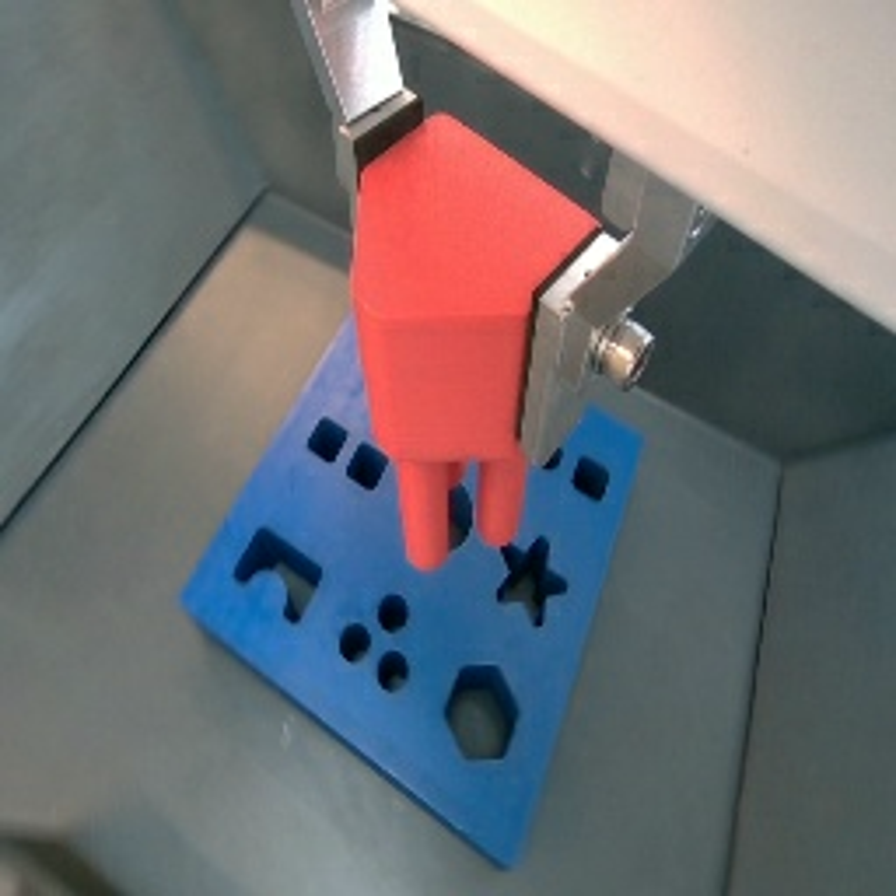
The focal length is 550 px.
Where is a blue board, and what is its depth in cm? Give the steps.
Position in the image: (456, 684)
Edges: (224, 524), (583, 650)
Size in pixels = √((583 - 224)² + (650 - 524)²) = 380 px
True size ≈ 23.5 cm
Depth = focal length · true size / size in pixels = 550 · 23.5 / 380 = 34.0 cm
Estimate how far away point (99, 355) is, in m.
0.442
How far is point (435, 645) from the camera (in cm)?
32.8
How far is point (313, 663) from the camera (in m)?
0.322
